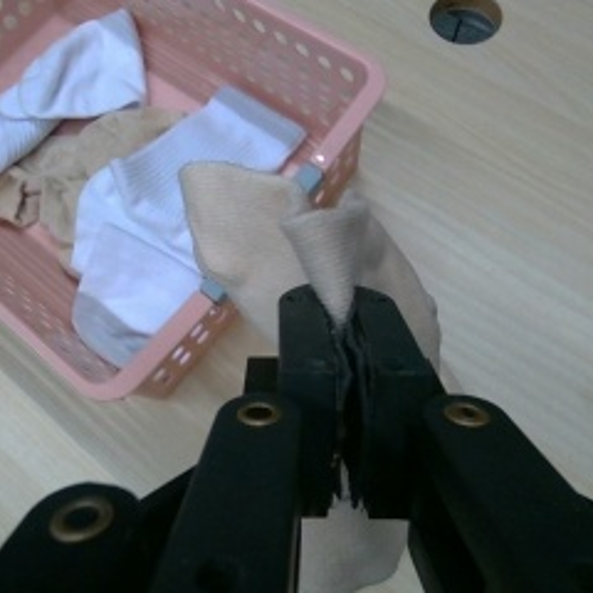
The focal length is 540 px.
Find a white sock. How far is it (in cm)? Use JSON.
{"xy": [238, 132], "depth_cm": 34.8}
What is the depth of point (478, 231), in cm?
32.2
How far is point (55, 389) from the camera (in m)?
0.318
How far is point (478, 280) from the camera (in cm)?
31.2
